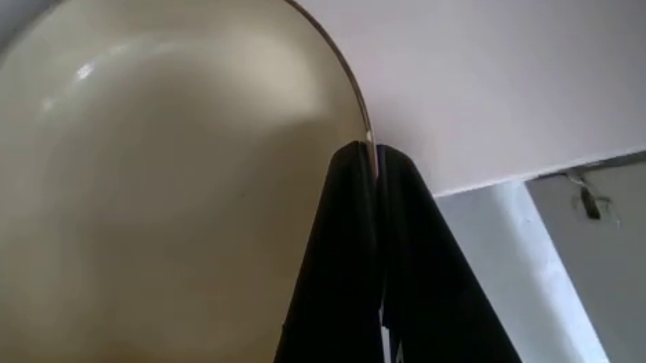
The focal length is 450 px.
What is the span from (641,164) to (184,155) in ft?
0.893

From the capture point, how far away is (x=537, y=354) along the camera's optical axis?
1.855 ft

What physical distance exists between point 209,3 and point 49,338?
4.67 inches

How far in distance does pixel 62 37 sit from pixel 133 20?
0.024 meters

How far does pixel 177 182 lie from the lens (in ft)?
0.523

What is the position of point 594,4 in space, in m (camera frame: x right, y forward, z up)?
(0.117, 0.189, 0.076)

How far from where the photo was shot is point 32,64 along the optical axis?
5.96 inches

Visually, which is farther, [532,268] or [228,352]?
[532,268]

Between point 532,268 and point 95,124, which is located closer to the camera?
point 95,124

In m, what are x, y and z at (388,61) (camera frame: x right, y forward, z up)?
(0.029, 0.198, 0.053)

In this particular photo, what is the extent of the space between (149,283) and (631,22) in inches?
8.63

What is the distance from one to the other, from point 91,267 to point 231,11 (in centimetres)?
9.8

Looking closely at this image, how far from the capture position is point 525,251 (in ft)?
1.839

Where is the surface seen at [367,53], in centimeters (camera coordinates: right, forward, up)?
(2.0, 19.9, 5.7)

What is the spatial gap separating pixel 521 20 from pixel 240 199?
0.142 m

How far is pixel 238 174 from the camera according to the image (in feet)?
0.513

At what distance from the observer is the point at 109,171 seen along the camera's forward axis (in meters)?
0.159

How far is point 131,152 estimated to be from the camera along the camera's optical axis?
15.9 cm

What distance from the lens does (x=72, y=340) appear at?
15.0 cm

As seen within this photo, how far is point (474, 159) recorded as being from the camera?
0.193 metres

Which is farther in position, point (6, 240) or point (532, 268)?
point (532, 268)
